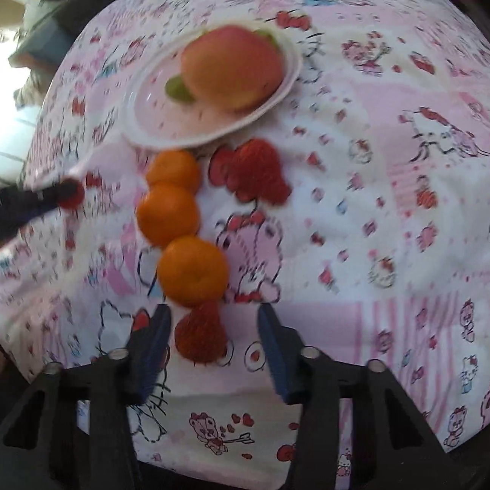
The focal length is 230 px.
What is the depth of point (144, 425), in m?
0.161
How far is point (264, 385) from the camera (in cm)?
11.8
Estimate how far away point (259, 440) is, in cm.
11.5
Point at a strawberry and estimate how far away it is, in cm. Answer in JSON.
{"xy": [200, 335], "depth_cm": 12.0}
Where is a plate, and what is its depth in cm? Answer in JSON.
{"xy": [148, 124], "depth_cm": 21.4}
